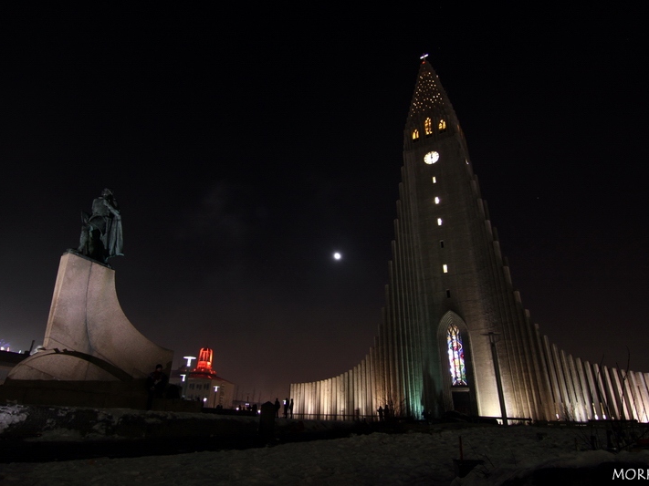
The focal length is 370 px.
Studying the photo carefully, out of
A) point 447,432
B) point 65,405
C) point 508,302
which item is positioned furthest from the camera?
point 508,302

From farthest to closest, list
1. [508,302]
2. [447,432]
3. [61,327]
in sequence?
[508,302] > [447,432] > [61,327]

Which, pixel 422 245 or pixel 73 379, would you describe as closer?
pixel 73 379

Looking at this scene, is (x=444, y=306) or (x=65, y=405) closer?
(x=65, y=405)

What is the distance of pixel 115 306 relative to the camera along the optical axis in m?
11.6

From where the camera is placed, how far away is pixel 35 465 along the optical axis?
4.76m

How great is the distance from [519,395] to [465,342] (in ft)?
18.2

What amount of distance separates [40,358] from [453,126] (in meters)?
39.0

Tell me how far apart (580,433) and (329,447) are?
9.23 m

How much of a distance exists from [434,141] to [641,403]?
27.0 meters

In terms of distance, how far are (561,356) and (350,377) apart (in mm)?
15733

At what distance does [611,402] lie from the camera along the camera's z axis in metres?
26.2

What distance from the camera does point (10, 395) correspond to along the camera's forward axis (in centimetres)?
780

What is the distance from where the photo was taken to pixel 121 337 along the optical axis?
11.3 metres

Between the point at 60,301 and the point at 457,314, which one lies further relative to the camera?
the point at 457,314

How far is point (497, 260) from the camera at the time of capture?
96.6 feet

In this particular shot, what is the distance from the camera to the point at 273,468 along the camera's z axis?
5.48m

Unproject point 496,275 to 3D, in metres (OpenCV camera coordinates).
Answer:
(13.23, 2.54, 29.27)

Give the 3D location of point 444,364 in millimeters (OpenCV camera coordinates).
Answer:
(9538, 9693, 30138)

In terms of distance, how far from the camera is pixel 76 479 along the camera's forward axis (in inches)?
167

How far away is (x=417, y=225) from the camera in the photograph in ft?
117

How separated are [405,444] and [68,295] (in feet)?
32.7

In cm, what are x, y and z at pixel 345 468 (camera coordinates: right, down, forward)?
(32, 340, 564)
